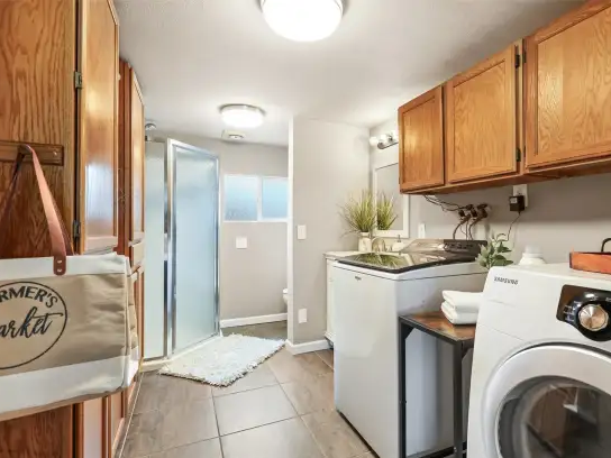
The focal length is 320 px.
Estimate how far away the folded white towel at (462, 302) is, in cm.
132.6
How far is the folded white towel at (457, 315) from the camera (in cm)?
131.5
